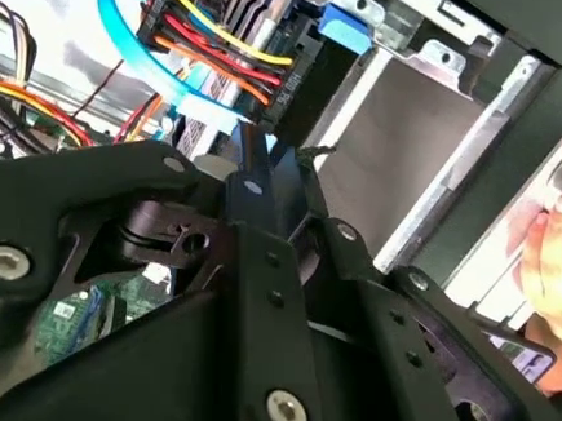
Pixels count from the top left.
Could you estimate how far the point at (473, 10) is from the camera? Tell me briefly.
About 16.0 cm from the camera.
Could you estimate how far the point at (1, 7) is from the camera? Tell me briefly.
About 23.9 cm from the camera.
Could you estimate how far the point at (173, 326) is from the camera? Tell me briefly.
About 7.7 cm from the camera.
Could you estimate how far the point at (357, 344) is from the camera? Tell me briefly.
About 9.6 cm from the camera.
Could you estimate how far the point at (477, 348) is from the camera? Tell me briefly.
About 11.1 cm from the camera.
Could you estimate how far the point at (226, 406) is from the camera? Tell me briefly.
About 6.5 cm from the camera.
